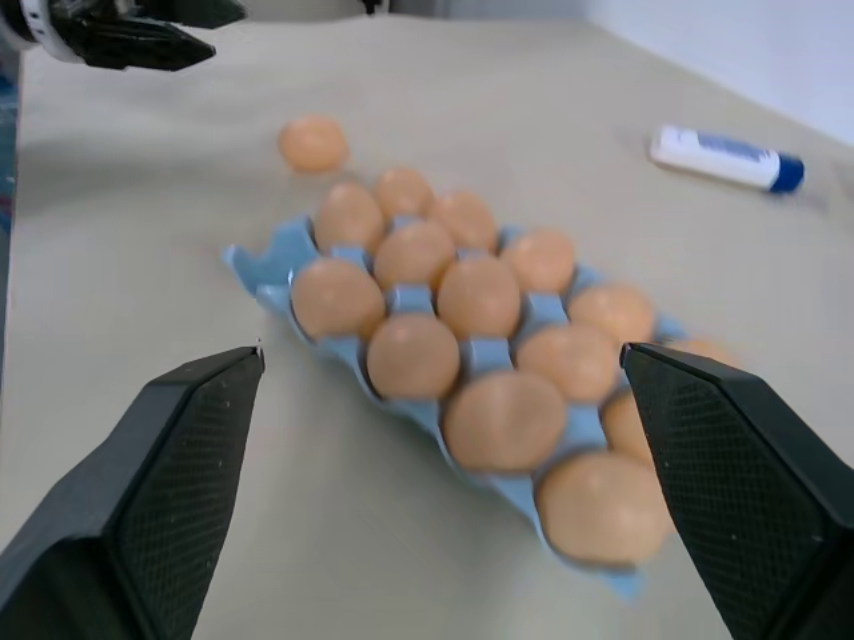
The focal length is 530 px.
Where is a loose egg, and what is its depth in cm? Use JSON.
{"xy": [312, 140], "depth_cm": 37.8}
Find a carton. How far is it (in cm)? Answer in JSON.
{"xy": [280, 260], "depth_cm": 29.0}
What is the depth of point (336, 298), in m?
0.236
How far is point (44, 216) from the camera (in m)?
0.326
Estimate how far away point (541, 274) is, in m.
0.273
